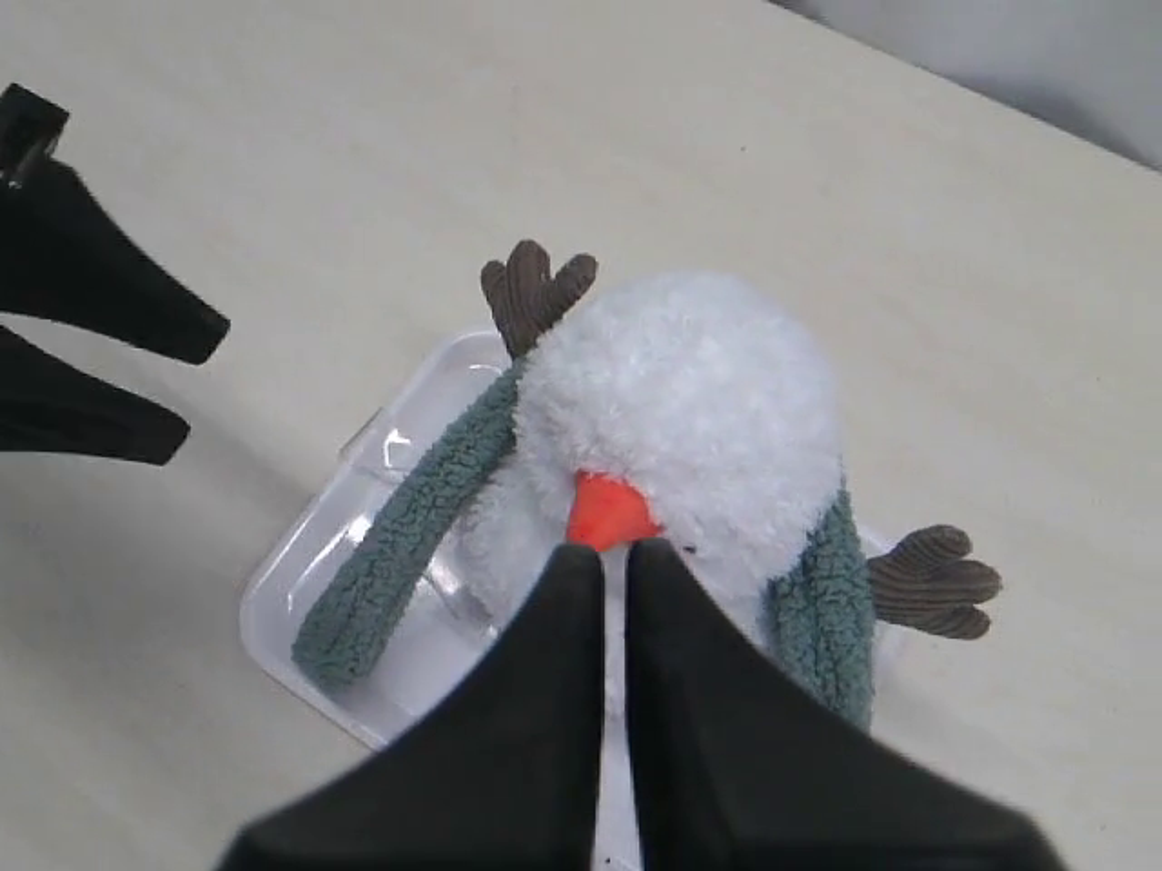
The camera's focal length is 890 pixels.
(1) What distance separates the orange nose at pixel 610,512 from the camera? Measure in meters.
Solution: 0.258 meters
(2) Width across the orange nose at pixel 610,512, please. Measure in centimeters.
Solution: 2.4 centimeters
